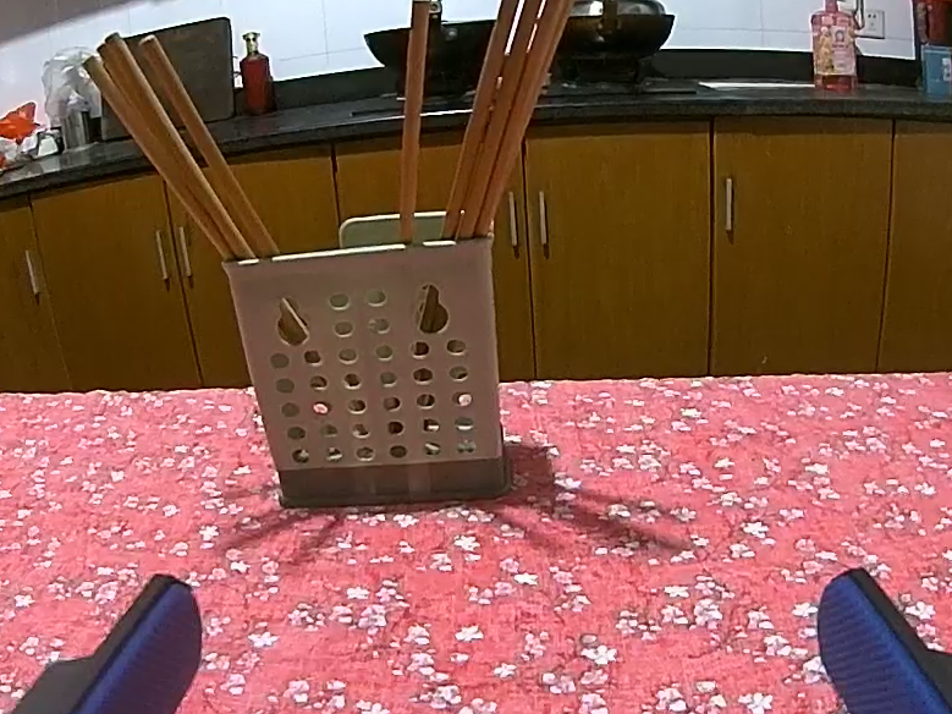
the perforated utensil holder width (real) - 12.9 centimeters
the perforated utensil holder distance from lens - 37.7 centimeters
